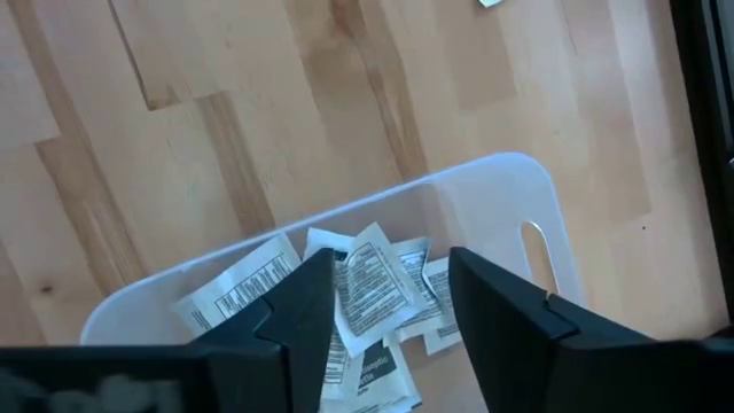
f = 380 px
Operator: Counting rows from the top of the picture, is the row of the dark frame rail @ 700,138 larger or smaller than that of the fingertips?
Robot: The row number is smaller for the dark frame rail @ 700,138.
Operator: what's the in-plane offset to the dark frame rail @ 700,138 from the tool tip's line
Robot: About 243 millimeters right and 4 millimeters up.
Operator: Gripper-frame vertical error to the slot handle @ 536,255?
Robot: You'd move 67 millimeters down.
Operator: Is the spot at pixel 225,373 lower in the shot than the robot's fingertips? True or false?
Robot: True.
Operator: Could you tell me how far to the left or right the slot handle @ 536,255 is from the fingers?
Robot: Just about 107 millimeters right.
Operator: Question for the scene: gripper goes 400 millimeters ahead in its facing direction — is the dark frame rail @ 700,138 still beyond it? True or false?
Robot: False.
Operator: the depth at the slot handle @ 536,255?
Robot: Looks like 256 millimeters.
